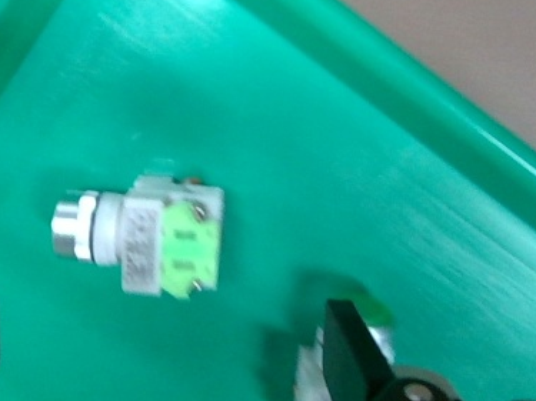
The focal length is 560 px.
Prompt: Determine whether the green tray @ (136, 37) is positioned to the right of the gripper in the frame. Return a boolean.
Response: false

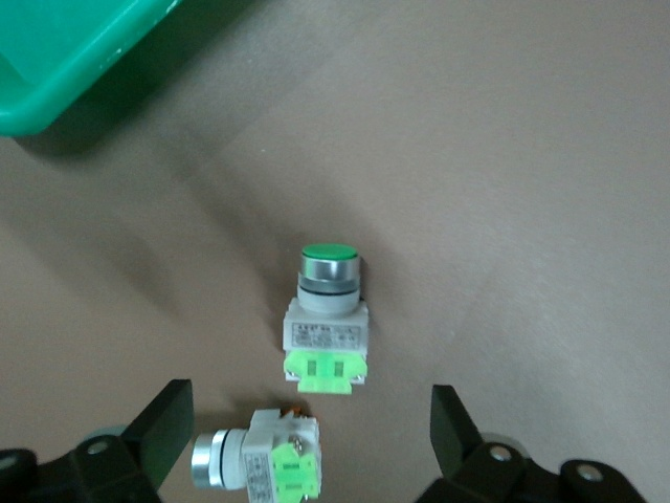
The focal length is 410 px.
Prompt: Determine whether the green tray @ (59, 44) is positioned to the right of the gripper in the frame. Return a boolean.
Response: false

